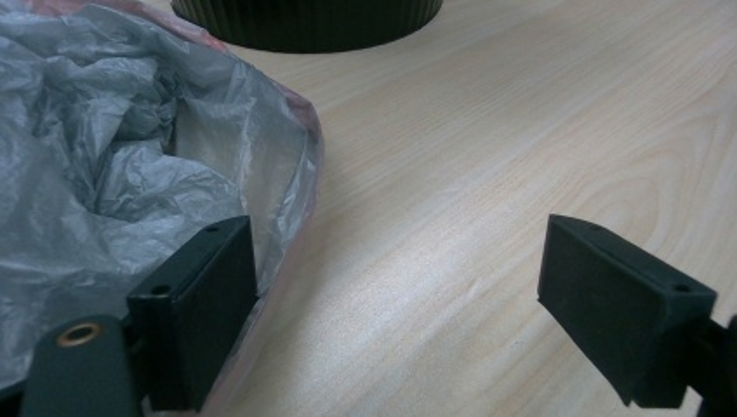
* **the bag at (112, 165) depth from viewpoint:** 13.1 centimeters.
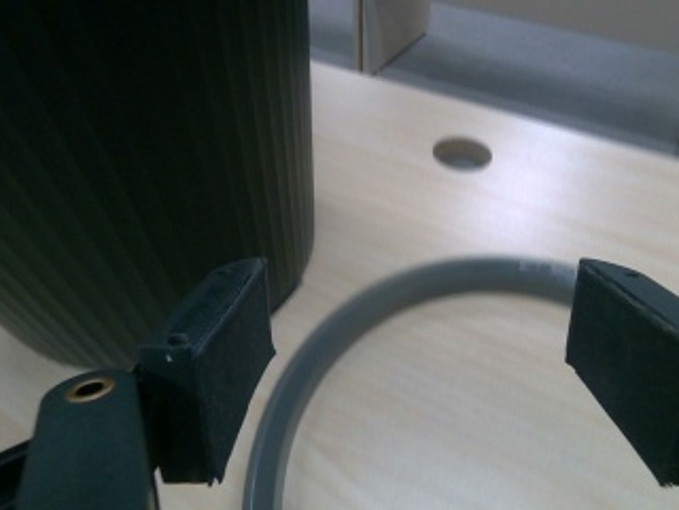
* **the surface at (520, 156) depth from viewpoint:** 37.6 centimeters.
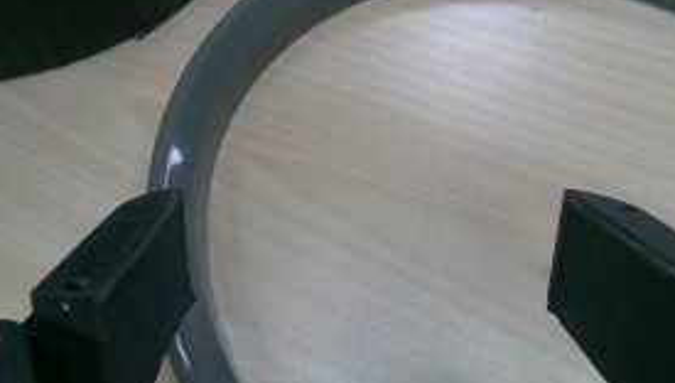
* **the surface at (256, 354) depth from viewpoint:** 14.3 centimeters.
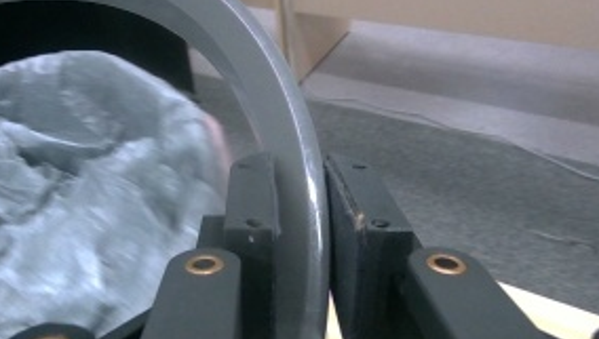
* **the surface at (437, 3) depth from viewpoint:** 147.2 centimeters.
